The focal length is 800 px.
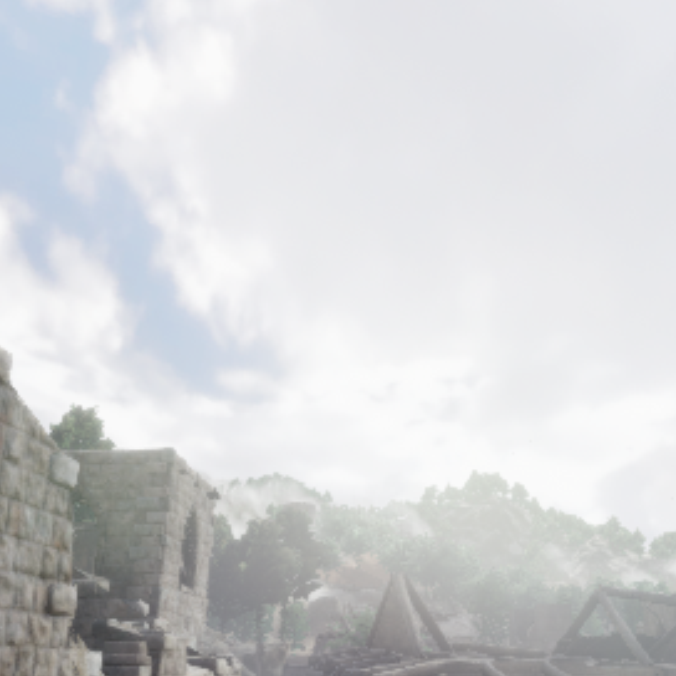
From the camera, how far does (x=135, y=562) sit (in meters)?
27.0

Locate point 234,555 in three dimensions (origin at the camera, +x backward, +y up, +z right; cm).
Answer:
(-7027, -1951, -853)

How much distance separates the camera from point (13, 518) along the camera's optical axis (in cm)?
1155

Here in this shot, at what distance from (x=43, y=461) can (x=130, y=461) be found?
16.5m

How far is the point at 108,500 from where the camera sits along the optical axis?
28.0m

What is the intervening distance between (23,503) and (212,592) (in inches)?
2395

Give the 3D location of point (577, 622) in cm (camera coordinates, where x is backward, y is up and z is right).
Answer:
(-3393, -1317, 1103)

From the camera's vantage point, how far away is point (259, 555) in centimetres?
7040

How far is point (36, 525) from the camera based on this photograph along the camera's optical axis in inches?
475

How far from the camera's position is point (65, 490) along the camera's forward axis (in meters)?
12.9

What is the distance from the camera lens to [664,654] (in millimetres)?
34294

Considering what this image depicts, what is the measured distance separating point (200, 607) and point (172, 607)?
11.6 feet

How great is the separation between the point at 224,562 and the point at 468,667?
4716 centimetres

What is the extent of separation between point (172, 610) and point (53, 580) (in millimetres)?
16516

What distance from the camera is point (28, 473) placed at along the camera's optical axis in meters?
12.0

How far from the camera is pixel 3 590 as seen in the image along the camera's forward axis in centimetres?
1117

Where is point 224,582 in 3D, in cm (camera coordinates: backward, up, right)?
(-6989, -2181, -938)
